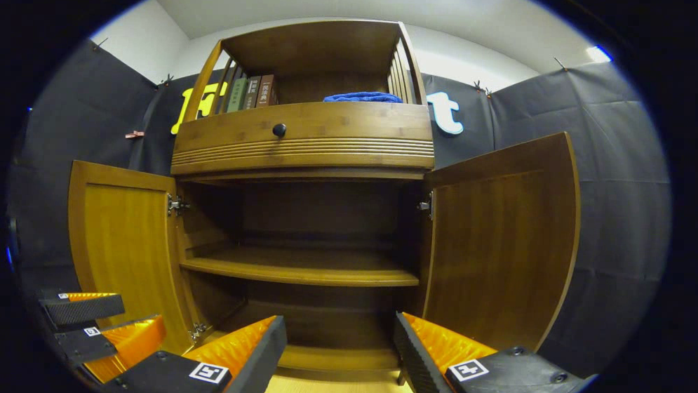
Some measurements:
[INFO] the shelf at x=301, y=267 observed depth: 477 millimetres
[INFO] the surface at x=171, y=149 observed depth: 767 millimetres
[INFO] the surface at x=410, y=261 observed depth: 490 millimetres
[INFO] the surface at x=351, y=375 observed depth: 442 millimetres
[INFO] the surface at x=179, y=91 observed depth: 790 millimetres
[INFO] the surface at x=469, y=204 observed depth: 268 millimetres
